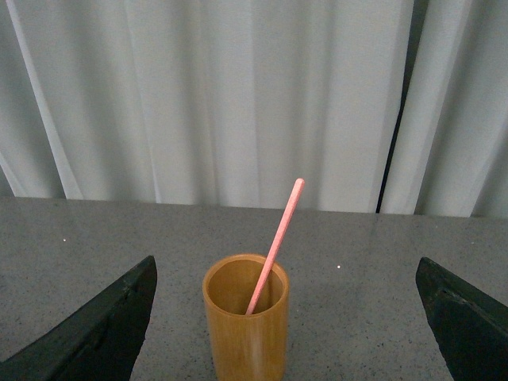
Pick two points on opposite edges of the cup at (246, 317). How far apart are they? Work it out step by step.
Real size ≈ 7.2 cm
Endpoints: (207, 317), (286, 317)
Apparent size = 286 - 207 = 79 px
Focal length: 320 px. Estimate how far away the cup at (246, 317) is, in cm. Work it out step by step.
Depth = focal length × real size / apparent size = 320 × 7.2 / 79 = 29.2 cm
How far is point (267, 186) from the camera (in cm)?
62.4
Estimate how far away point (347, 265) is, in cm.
50.2
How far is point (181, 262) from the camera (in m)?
0.510
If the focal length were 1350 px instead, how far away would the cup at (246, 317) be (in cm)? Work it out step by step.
Depth = focal length × real size / apparent size = 1350 × 7.2 / 79 = 123.0 cm
